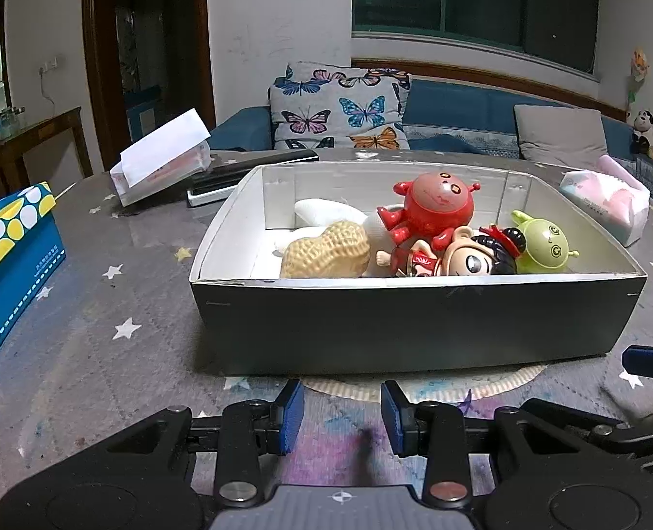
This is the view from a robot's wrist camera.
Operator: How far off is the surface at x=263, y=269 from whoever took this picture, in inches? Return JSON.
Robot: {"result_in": 11.8}
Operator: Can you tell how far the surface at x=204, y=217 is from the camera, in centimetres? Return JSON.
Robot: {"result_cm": 39.9}
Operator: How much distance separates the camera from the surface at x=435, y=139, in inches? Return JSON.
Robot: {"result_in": 69.8}
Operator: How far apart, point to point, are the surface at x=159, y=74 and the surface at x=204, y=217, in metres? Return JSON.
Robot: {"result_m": 3.678}
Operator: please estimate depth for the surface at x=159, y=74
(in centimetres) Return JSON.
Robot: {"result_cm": 307.4}
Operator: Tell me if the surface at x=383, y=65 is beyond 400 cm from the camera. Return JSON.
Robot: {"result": false}
